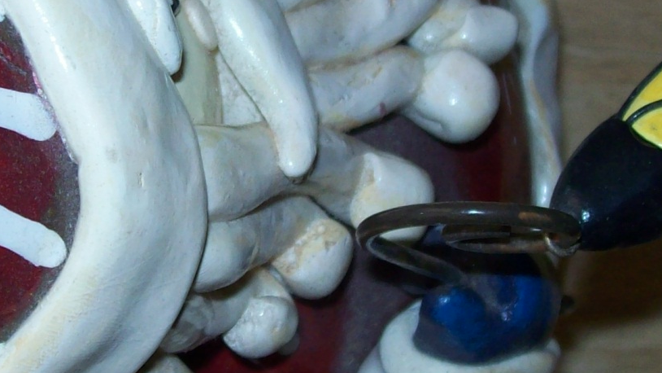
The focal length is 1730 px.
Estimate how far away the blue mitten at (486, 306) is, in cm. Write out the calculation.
Endpoints: (419, 308), (559, 307)
Real size ≈ 3.1 cm
Size in the image = √((559 − 419)² + (308 − 307)²) = 140 px
Distance from the camera = focal length × real size / size in the image = 1730 × 3.1 / 140 = 38.3 cm
